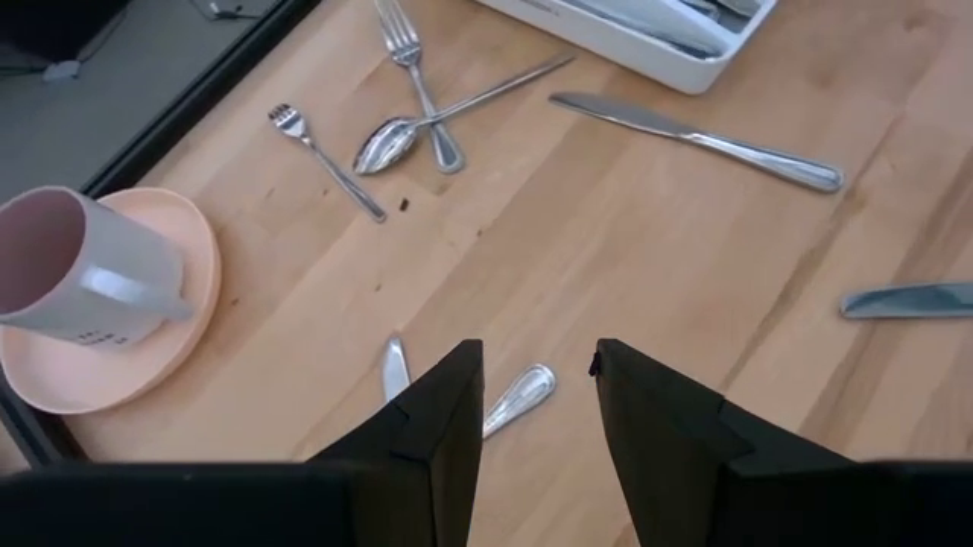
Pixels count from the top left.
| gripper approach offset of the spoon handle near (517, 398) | 6.8 in |
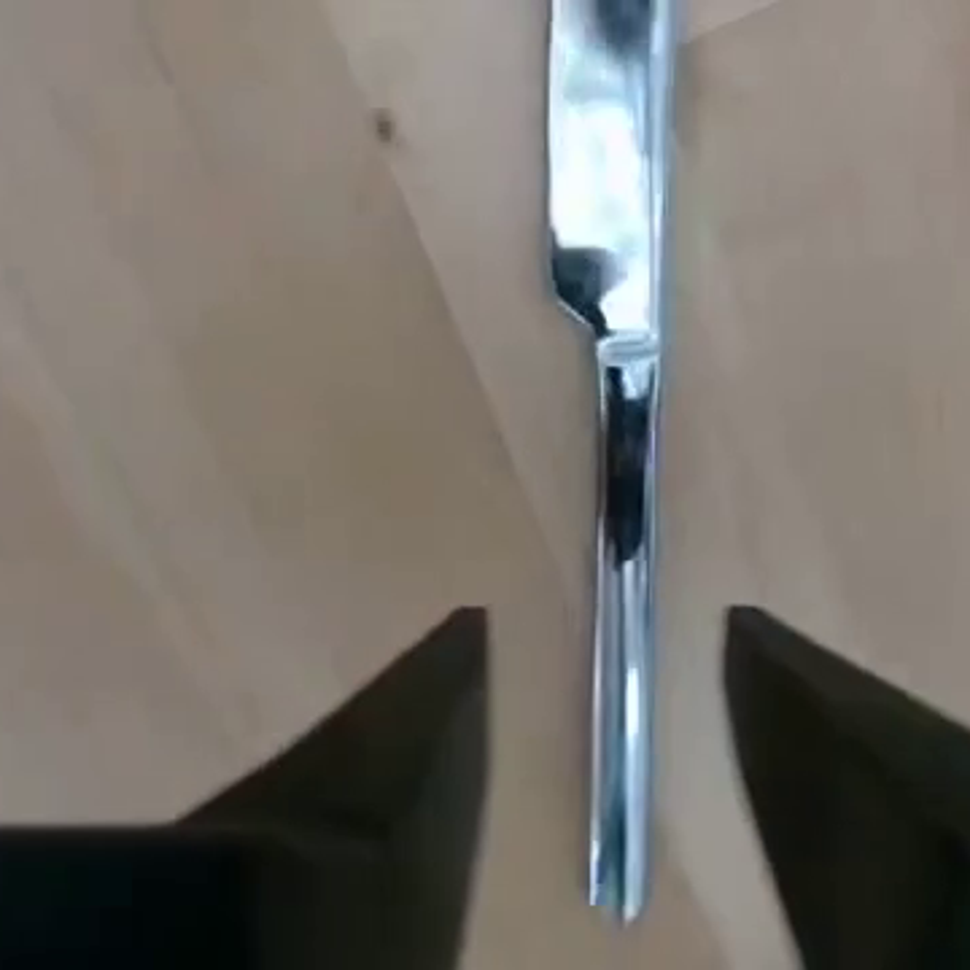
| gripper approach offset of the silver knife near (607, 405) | 2.2 in |
